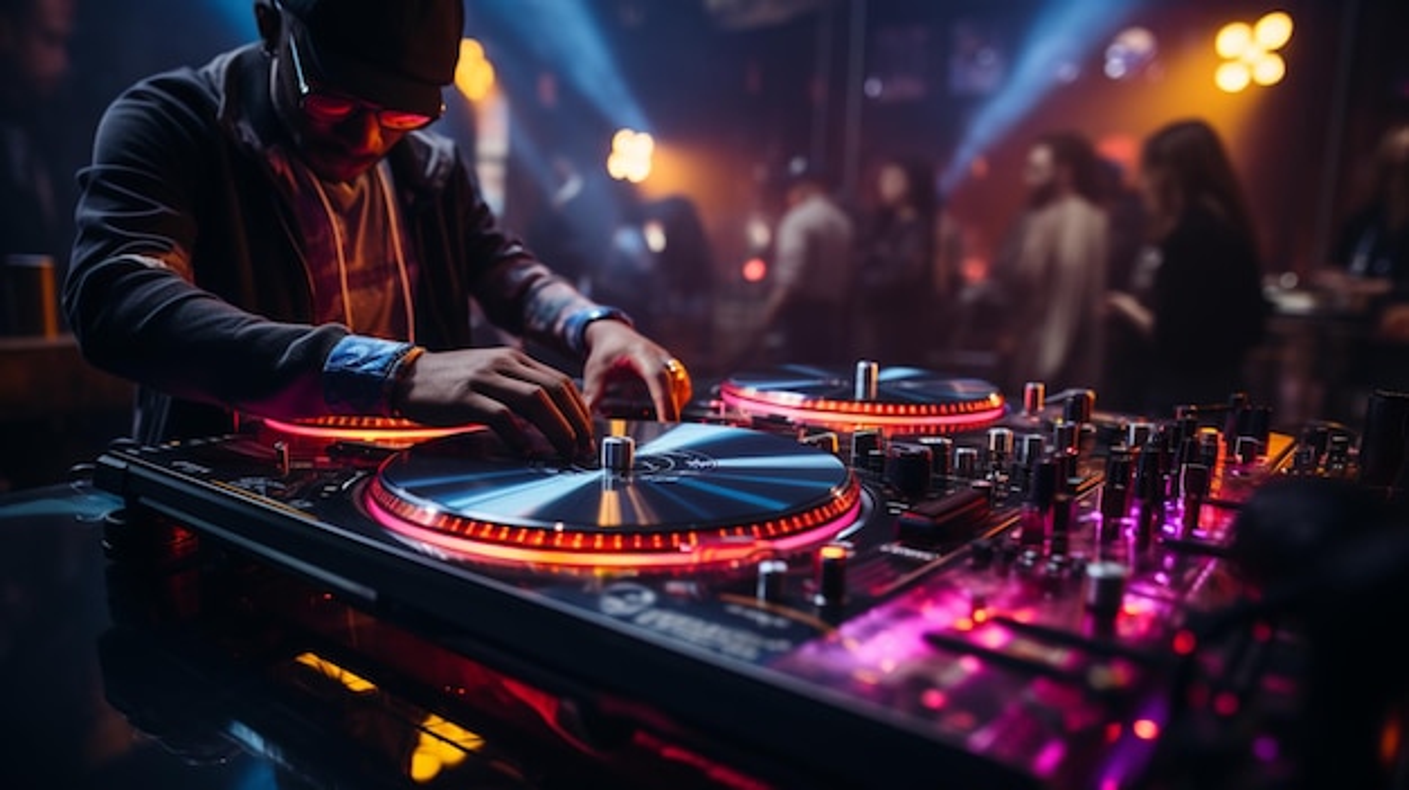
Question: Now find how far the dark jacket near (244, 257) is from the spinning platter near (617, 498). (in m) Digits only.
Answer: 0.68

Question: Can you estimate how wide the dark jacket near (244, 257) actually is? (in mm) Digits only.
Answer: 540

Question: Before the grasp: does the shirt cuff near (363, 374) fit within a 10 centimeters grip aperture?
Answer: yes

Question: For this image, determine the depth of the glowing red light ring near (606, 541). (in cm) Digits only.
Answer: 75

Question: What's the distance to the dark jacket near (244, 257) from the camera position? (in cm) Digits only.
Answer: 129

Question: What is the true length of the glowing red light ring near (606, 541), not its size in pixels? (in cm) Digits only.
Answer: 31

